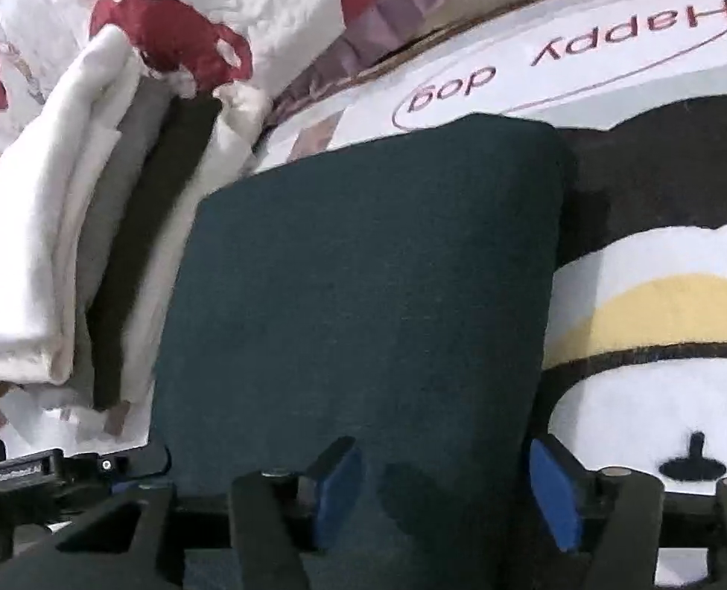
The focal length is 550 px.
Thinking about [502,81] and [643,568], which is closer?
[643,568]

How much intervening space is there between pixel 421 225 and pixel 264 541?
0.15 metres

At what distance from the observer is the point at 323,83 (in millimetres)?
568

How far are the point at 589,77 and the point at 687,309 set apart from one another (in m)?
0.17

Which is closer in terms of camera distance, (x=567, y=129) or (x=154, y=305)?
(x=567, y=129)

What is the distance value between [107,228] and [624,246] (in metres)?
0.45

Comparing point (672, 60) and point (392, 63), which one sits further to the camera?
point (392, 63)

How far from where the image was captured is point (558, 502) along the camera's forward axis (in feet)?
0.33

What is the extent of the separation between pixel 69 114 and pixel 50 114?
0.03 m

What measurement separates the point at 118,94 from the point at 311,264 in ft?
1.31

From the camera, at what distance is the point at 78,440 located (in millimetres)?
628

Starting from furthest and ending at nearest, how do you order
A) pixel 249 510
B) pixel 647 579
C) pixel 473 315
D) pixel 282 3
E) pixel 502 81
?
pixel 282 3 → pixel 502 81 → pixel 473 315 → pixel 249 510 → pixel 647 579

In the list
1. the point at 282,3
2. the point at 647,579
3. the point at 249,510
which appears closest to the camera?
the point at 647,579

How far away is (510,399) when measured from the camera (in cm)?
18.0

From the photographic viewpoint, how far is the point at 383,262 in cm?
20.5

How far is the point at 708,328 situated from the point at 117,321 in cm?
47.6

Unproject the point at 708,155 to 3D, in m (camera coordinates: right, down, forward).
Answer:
(0.155, -0.067, 0.217)

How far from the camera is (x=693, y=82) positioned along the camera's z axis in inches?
9.50

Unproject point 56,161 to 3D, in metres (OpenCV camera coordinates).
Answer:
(-0.273, -0.119, 0.433)

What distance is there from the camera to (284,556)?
7.0 cm

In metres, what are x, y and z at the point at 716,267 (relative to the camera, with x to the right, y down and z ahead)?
(0.138, -0.013, 0.191)

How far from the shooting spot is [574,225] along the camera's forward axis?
0.833 feet

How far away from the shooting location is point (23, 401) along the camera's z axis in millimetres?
795
